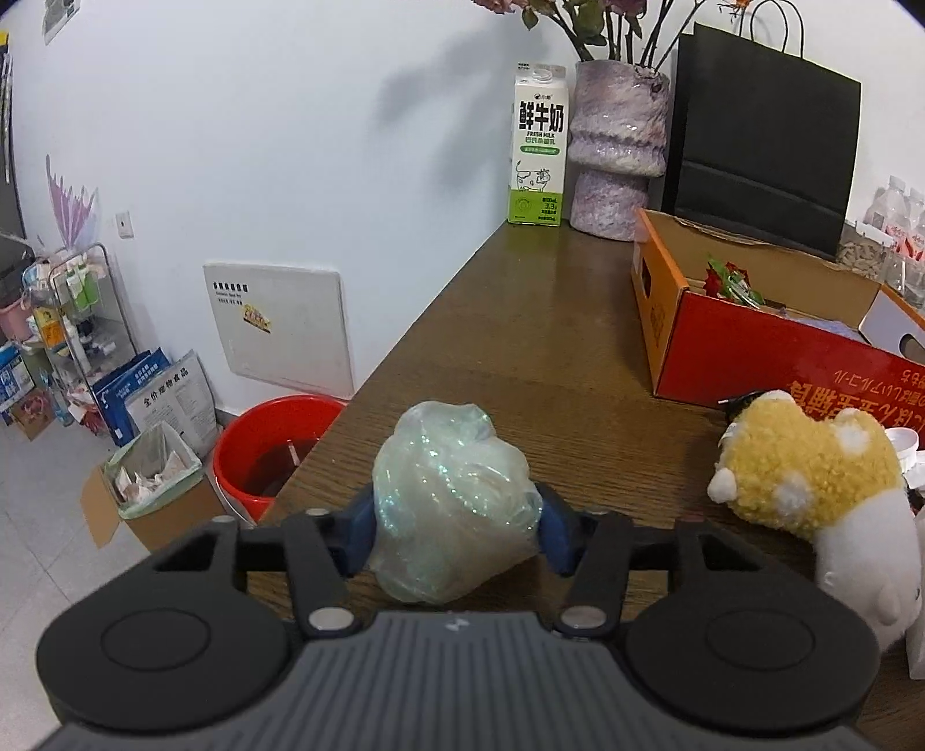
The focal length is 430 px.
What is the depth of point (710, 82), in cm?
36.7
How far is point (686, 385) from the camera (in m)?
0.234
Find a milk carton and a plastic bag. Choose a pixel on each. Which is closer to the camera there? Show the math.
Milk carton: pixel (541, 92), depth: about 46.0 cm
Plastic bag: pixel (457, 499), depth: about 12.1 cm
Comparison: 12.1 < 46.0
Answer: plastic bag
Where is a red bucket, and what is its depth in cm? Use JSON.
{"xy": [265, 437], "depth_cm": 95.4}
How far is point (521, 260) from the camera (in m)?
0.444
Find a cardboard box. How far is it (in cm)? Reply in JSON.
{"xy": [711, 350], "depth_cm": 21.5}
